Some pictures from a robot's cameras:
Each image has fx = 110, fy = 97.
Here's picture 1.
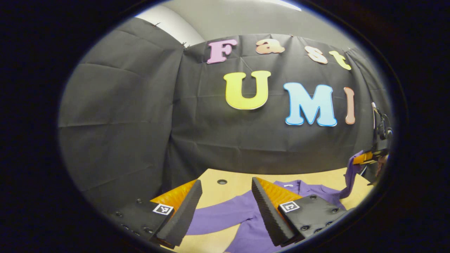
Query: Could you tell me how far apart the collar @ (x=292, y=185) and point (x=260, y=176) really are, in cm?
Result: Straight line: 23.8cm.
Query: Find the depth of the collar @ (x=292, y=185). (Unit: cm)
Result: 49.5cm or so.
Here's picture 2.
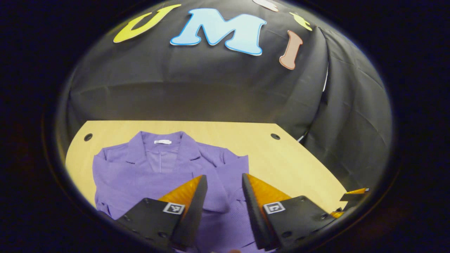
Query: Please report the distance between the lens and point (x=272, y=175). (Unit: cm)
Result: Estimated at 32.3cm.
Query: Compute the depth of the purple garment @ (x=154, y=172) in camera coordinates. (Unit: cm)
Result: Roughly 23.0cm from the viewpoint.
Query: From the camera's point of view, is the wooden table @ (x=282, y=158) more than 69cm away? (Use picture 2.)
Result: no
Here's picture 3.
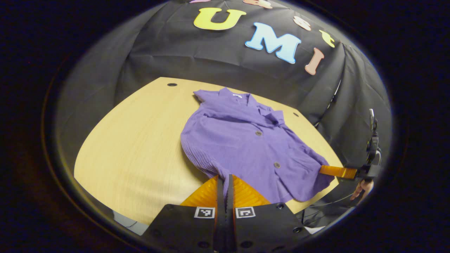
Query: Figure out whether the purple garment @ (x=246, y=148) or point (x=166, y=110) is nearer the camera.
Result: The purple garment @ (x=246, y=148) is closer to the camera.
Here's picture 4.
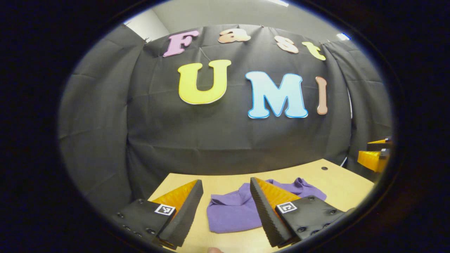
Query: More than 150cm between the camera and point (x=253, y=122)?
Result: no
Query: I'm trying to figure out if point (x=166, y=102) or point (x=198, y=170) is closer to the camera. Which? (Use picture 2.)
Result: Looks like point (x=198, y=170).
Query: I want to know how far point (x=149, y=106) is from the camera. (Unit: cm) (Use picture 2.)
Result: Point (x=149, y=106) sits about 42.7cm away.
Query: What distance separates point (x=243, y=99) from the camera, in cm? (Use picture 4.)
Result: Around 65.8cm.
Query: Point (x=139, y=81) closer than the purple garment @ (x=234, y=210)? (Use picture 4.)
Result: no
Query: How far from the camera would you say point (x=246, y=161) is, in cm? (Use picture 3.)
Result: Looks like 28.4cm.
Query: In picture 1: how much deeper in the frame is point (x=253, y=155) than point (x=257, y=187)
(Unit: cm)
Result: 64.8cm, approximately.
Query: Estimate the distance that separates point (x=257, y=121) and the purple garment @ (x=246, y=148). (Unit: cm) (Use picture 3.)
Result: The distance is about 15.6cm.
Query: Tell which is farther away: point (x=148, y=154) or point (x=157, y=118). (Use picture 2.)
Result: The farther one is point (x=157, y=118).
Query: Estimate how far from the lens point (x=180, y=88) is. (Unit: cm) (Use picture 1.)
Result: Around 106.7cm.
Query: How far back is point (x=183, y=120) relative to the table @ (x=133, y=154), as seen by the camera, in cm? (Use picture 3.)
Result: Roughly 16.0cm farther from the camera.
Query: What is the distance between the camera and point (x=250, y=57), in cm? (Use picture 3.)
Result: Roughly 63.6cm.
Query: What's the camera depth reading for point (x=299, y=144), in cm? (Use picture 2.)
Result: That's 55.9cm.
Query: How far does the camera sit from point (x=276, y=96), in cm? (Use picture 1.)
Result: About 72.1cm from the camera.
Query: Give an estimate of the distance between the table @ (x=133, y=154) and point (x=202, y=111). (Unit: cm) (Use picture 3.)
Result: About 28.4cm, straight-line.
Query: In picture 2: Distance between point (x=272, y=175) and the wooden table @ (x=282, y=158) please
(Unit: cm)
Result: Best guess: 12.7cm.
